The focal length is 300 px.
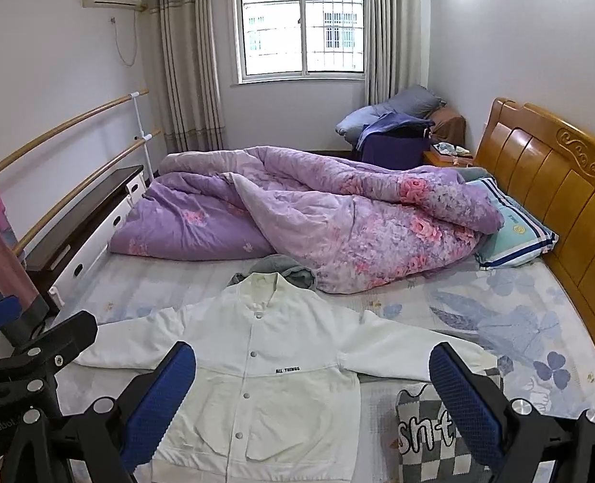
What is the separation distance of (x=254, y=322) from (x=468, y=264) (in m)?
0.812

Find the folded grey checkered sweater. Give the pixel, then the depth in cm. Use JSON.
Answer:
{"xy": [445, 459], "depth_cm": 42.5}

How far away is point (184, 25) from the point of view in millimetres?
2319

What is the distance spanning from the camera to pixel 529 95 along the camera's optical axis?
3.568 feet

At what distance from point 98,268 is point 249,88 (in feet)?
8.629

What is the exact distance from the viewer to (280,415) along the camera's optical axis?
0.599 metres

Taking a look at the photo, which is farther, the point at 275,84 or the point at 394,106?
the point at 275,84

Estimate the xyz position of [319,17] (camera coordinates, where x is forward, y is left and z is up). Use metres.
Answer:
(2.512, -0.201, 2.425)

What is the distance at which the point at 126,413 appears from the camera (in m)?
0.074

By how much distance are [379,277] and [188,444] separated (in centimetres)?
73.0

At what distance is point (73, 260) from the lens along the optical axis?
1.528 meters

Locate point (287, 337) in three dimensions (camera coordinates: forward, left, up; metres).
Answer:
(0.784, 0.028, -0.261)

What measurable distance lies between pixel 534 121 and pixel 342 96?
2298 mm

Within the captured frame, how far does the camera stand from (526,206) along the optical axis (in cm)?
109.4

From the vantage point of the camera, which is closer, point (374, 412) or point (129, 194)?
point (374, 412)

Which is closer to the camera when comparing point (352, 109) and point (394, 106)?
point (394, 106)

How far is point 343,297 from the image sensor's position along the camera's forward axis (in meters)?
0.923

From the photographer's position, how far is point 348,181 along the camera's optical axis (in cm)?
119.2
